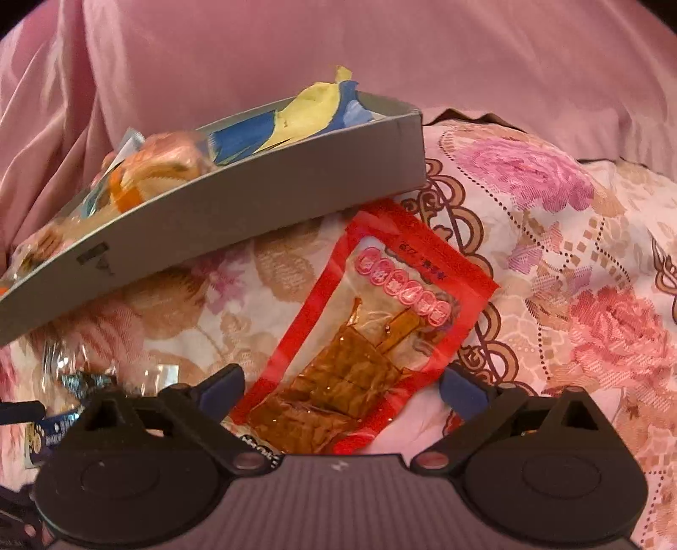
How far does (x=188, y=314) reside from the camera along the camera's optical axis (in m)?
0.16

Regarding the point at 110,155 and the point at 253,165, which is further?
the point at 110,155

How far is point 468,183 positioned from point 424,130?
0.09 metres

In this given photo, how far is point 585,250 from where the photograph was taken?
0.455 ft

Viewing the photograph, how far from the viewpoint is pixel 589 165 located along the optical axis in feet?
0.76

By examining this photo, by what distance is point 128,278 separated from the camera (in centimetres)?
13.3

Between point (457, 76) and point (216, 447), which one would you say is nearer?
point (216, 447)

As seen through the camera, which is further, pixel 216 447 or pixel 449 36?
pixel 449 36

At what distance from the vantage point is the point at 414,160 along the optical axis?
126 mm

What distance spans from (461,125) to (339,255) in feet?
0.55

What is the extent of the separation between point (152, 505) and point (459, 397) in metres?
0.10

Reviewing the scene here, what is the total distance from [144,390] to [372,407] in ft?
0.45

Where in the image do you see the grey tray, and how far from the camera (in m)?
(254, 220), 0.130 m

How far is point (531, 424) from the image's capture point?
0.07 m

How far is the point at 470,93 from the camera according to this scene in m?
0.34

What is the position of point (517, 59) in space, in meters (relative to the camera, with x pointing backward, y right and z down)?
(-0.290, 0.244, -0.326)

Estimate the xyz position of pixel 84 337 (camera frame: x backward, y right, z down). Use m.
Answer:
(-0.164, -0.181, 0.031)

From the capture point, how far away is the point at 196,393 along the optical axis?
0.09 metres
